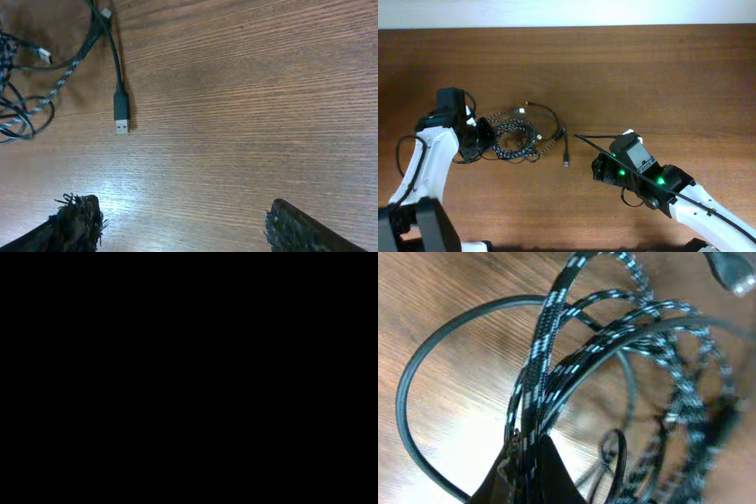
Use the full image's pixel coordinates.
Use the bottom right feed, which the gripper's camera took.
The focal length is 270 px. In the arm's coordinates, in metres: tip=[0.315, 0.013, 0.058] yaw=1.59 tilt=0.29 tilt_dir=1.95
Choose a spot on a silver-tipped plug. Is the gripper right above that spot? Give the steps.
Silver-tipped plug: at (733, 272)
Spot straight below the gripper: (499, 368)
Gap right in the picture: about 0.153 m
Gap up in the picture: about 0.057 m
Picture right, in the arm's axes = (cos(yaw), sin(yaw)) = (cos(1.59), sin(1.59)) = (-0.019, 1.000)
Picture up, in the arm's axes = (-sin(yaw), cos(yaw)) = (-1.000, -0.019)
Move = gap right * picture right + gap up * picture up = 0.153 * (-0.019, 1.000) + 0.057 * (-1.000, -0.019) = (-0.060, 0.152) m
Target = tip + move = (0.315, 0.013) + (-0.060, 0.152) = (0.255, 0.165) m
Length of the move = sqrt((-0.060)^2 + 0.152^2) = 0.163 m
Lined up (within 0.02 m)? 0.163 >= 0.02, so no
